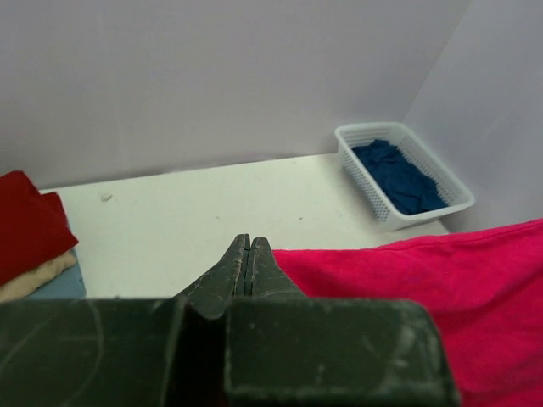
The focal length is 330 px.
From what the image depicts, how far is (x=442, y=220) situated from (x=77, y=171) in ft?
3.223

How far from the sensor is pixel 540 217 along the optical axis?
2.421 feet

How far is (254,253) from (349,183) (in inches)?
34.46

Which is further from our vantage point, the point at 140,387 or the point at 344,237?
the point at 344,237

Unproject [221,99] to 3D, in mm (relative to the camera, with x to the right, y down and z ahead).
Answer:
(-98, -243, 756)

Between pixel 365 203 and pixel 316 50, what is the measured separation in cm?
41.2

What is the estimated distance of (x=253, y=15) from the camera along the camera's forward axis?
63.6cm

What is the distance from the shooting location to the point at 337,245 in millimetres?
802

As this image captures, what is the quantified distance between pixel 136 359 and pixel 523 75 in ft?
3.086

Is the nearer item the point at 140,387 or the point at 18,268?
the point at 140,387

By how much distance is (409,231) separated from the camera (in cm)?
87.0

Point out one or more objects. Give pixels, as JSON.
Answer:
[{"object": "red cloth", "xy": [441, 288]}]

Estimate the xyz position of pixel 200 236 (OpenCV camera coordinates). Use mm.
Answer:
(-146, 66, 754)

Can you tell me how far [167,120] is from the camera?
0.750 metres

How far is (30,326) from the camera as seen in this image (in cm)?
3.3

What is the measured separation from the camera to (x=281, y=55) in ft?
2.376

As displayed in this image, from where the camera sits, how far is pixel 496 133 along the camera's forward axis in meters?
0.789

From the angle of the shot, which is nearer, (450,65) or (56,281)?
(56,281)
